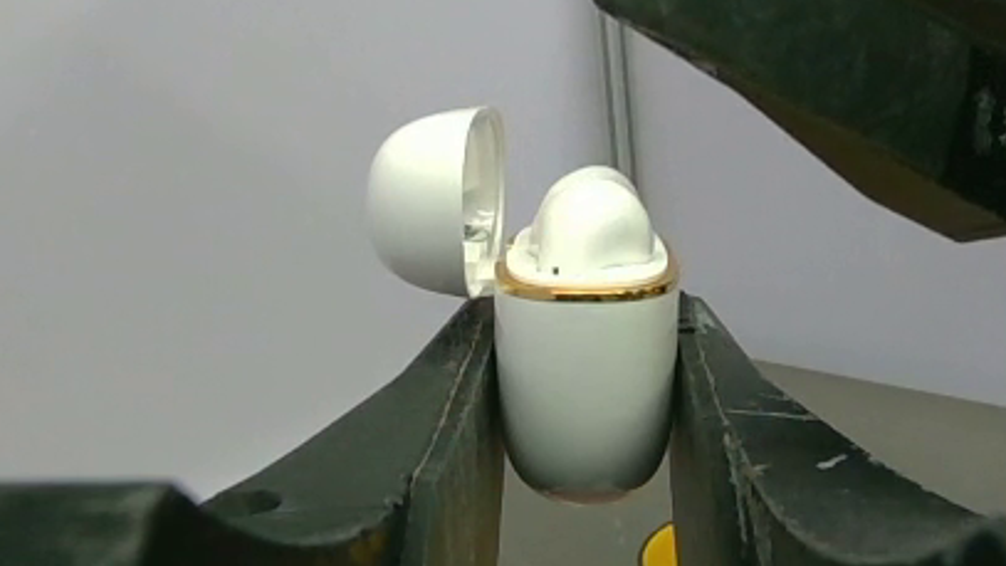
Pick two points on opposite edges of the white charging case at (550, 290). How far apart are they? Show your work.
Physical span ≈ 5.2 cm
Opposite edges: (437, 113), (659, 459)
Span in pixels = √((659 − 437)² + (459 − 113)²) = 411 px
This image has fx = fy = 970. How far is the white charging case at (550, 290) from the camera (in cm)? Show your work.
Distance = focal length × physical span ÷ span in pixels = 970 × 5.2 ÷ 411 = 12.3 cm
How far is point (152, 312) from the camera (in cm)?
74.1
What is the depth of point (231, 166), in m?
0.783
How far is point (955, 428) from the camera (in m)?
0.776
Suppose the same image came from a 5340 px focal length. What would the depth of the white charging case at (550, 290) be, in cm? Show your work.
Distance = focal length × physical span ÷ span in pixels = 5340 × 5.2 ÷ 411 = 67.6 cm
